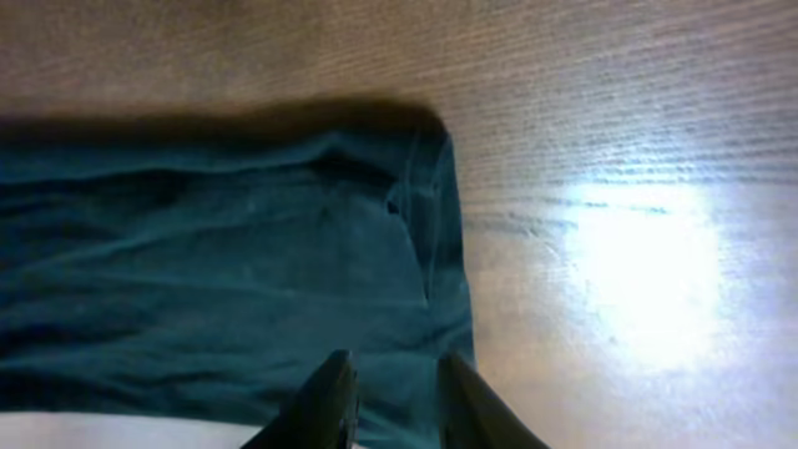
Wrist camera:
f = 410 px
- The gripper needs to line up with the garment at (212, 261); what side-to-side move does that take? Give it in mm.
- 85 mm to the left.
